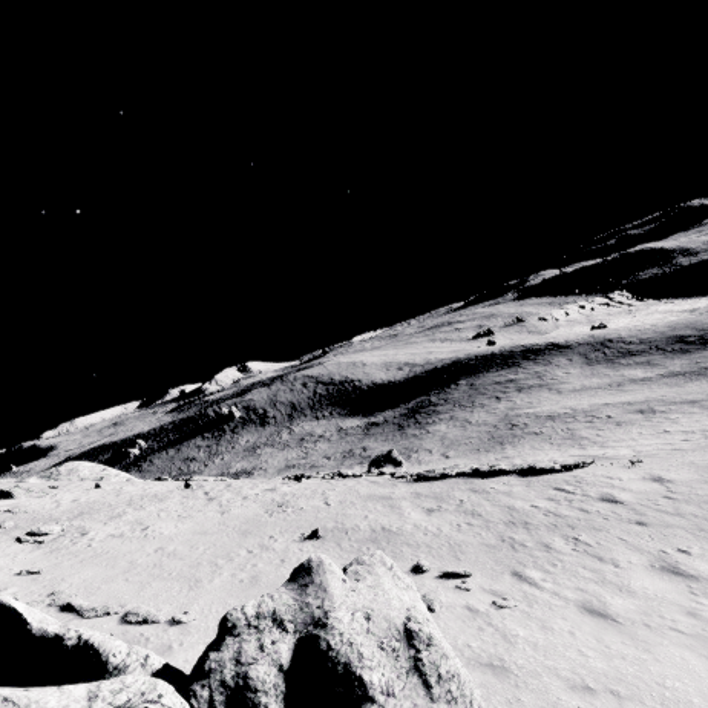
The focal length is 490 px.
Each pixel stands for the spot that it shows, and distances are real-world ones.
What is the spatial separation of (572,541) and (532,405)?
146 feet

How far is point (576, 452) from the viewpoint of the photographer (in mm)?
33751

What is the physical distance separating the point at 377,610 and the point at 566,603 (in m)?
6.62

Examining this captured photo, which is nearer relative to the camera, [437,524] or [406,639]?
[406,639]

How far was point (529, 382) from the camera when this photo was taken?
69.5m

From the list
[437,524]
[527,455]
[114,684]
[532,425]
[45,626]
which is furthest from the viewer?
[532,425]

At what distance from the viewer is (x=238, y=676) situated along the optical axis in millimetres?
5292

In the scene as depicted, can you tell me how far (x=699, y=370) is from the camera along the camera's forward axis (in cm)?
5447

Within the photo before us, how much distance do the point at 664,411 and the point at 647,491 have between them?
25672mm

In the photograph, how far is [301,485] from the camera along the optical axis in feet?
92.7

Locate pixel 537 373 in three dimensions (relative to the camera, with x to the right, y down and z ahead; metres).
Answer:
(27.82, 3.24, 73.81)

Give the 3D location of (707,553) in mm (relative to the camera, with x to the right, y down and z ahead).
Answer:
(9343, 5333, 12568)

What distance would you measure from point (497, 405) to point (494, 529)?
47.9 m

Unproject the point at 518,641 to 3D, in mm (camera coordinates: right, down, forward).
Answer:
(3193, 5589, 9158)

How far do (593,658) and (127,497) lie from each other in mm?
26380

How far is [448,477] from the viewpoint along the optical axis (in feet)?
80.4

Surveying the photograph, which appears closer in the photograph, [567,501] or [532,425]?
[567,501]

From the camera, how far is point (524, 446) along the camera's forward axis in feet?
131

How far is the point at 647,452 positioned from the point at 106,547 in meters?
27.4

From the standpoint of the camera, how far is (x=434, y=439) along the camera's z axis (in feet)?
175

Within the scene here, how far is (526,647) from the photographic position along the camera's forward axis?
8.92 meters

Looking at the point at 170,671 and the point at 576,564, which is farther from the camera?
the point at 576,564

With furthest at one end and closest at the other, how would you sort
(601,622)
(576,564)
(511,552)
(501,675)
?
(511,552)
(576,564)
(601,622)
(501,675)
